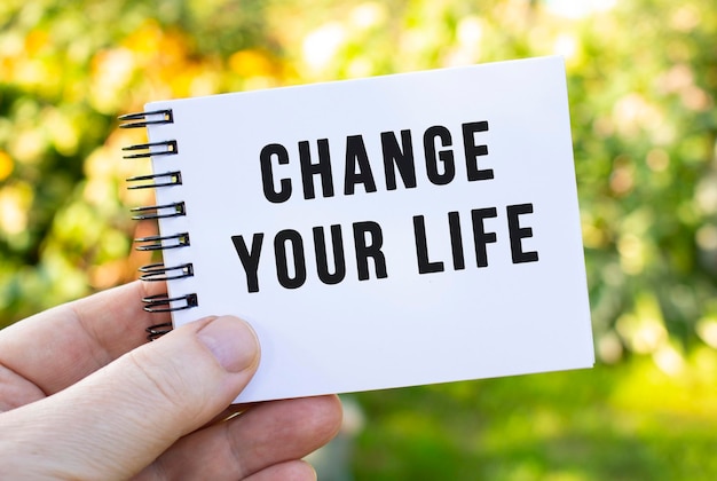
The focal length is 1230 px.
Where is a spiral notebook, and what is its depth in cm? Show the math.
Location: (376, 226)
Edges: (135, 212), (578, 239)
Apparent span = √((578 − 135)² + (239 − 212)²) = 444 px
Physical span ≈ 10.7 cm
Depth = focal length × physical span ÷ apparent span = 1230 × 10.7 ÷ 444 = 29.6 cm
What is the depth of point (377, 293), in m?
0.30
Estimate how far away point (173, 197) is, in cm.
29.6
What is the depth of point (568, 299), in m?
0.30
